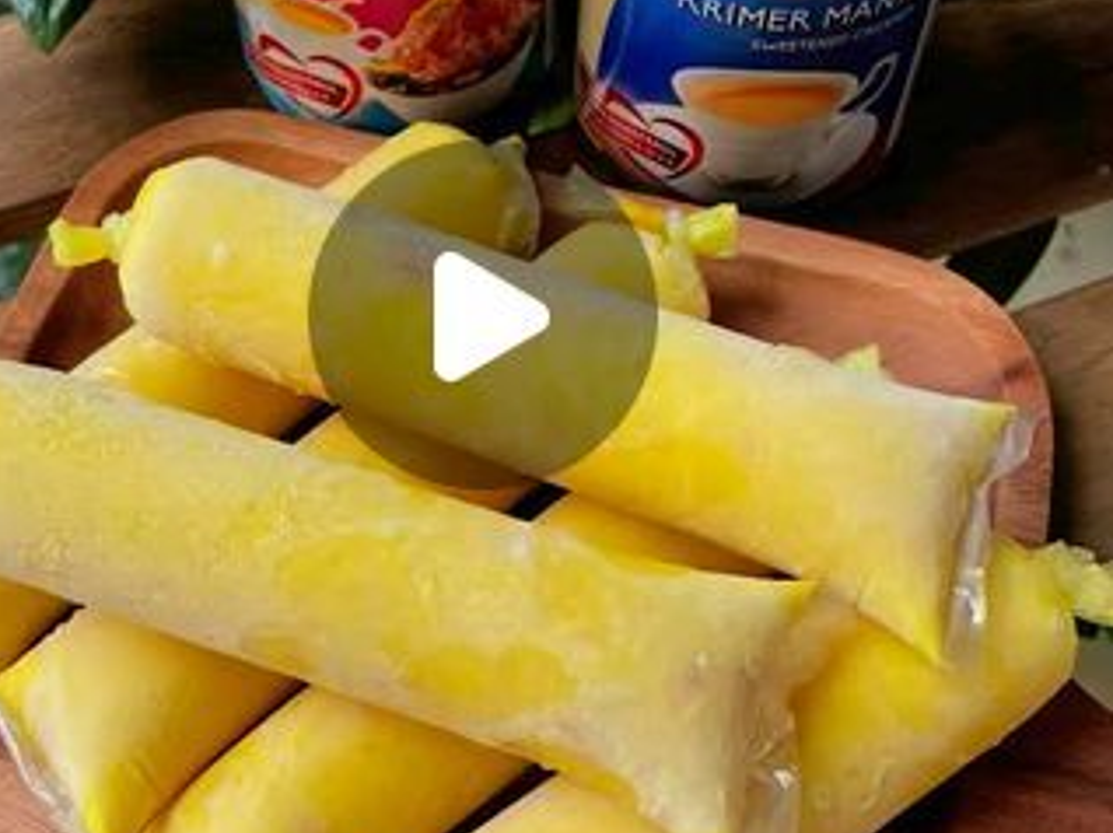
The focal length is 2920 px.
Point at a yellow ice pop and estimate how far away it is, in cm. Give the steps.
Pixel: (673, 442)
Opposite edges: (106, 232), (981, 533)
Span in the image = √((981 - 106)² + (533 - 232)²) = 925 px
Real span ≈ 15.6 cm
Depth = focal length · real span / span in the image = 2920 · 15.6 / 925 = 49.2 cm
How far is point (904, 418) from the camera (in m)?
0.489
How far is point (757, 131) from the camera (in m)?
0.549
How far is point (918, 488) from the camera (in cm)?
48.1
